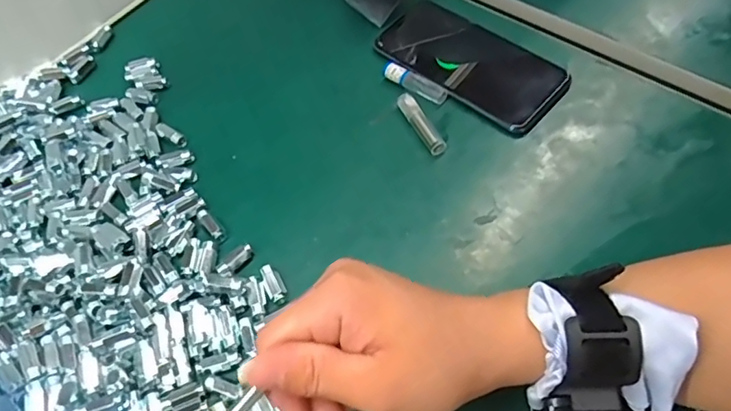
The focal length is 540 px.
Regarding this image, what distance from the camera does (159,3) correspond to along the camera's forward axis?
535 mm

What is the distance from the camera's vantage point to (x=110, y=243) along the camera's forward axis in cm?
38.9

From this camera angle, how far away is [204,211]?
399 millimetres

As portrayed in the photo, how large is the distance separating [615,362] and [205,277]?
0.836 feet

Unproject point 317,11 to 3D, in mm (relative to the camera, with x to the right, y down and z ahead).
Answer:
(-44, -177, 494)

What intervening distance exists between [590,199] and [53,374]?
36.9 cm

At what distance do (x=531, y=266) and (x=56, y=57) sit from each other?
45.8 cm

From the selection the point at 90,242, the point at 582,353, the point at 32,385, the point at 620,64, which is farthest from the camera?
the point at 620,64

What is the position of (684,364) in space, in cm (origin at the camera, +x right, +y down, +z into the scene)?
(14.7, 7.3, 24.8)

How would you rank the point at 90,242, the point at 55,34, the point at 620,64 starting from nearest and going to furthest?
the point at 90,242
the point at 620,64
the point at 55,34

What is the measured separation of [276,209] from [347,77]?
13.5 centimetres

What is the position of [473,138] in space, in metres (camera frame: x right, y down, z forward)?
(0.082, -0.052, 0.411)

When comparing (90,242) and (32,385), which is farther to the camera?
(90,242)

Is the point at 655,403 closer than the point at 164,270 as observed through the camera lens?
Yes

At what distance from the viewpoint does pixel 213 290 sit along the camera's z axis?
14.24 inches

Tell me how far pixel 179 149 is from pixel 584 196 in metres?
0.310

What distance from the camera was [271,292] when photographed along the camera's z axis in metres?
0.361

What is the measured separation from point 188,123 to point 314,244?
0.161m

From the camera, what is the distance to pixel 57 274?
377 mm

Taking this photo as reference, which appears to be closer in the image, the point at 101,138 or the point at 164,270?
the point at 164,270

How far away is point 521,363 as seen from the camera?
256mm

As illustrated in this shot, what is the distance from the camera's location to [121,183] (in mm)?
420

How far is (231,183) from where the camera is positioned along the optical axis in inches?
16.47
